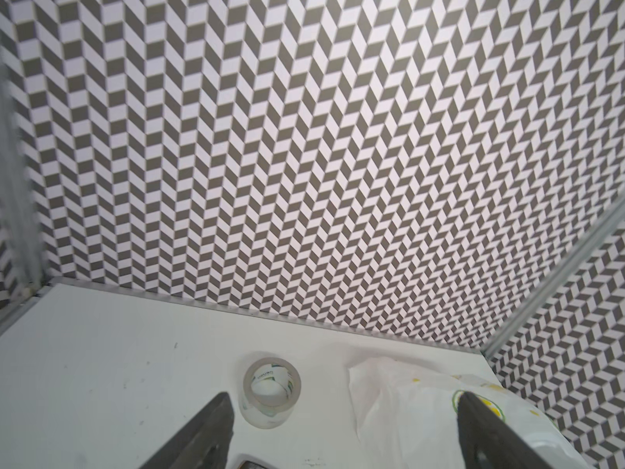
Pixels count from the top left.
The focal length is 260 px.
Quick one: depth of the surface at (493, 40) in centimetres?
42.1 centimetres
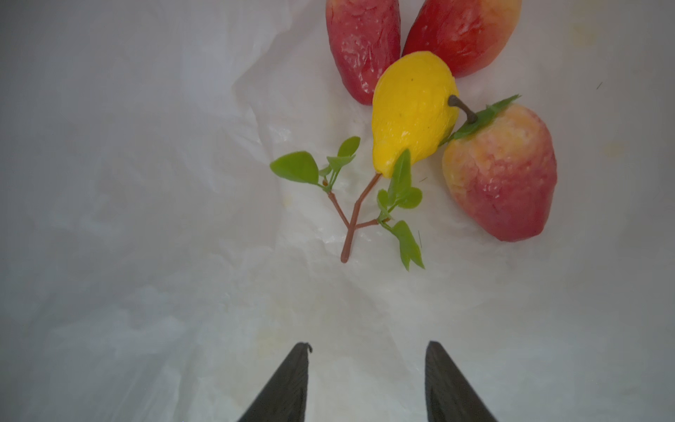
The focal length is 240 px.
Quick one: depth of the surface at (374, 284) in centimetres?
16.9 centimetres
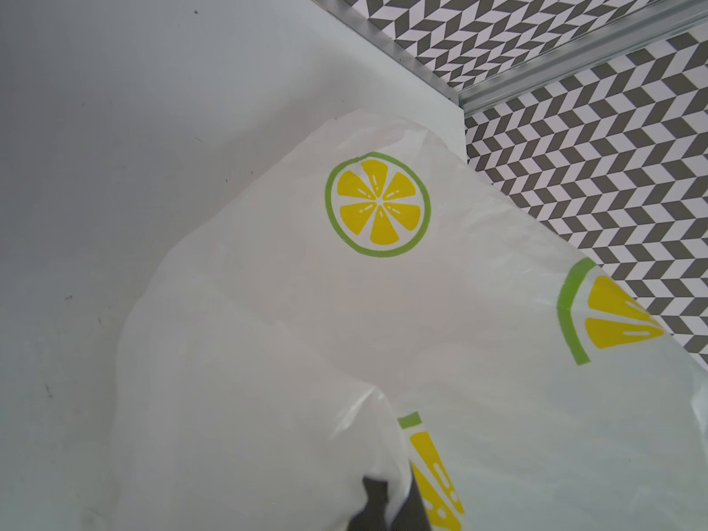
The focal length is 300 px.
Quick one: depth of the surface at (409, 198) in centimetres?
22.7 centimetres
